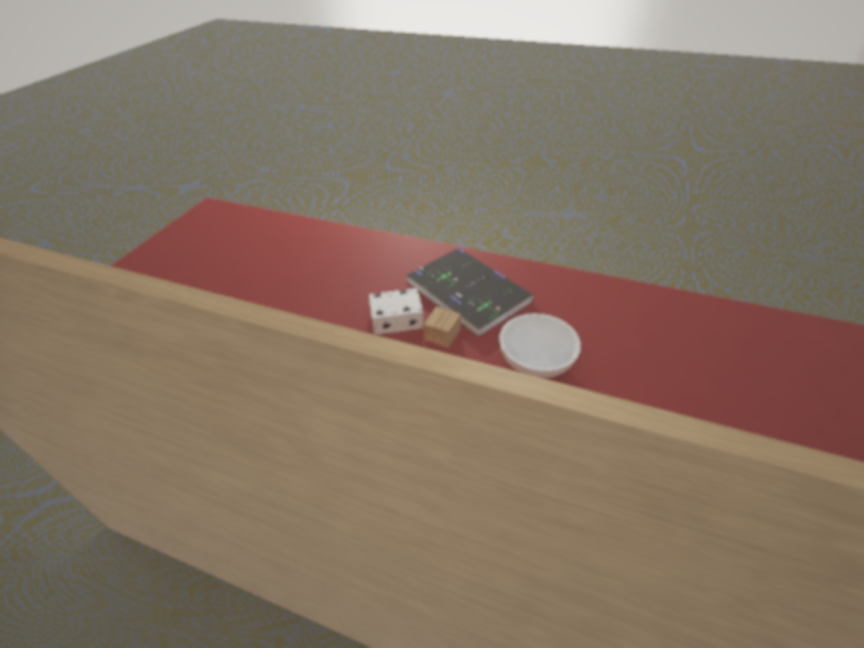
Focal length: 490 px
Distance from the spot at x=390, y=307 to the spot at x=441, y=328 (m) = 0.110 m
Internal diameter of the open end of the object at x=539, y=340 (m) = 0.126 m
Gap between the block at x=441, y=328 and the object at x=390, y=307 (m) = 0.017 m
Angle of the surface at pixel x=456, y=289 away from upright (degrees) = 90 deg
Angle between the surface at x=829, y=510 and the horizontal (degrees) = 90 deg
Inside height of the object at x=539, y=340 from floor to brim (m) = 0.053 m
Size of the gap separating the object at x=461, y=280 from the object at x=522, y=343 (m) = 0.055 m
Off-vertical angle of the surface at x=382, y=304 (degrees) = 90 deg
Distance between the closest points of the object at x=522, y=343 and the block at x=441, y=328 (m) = 0.091 m
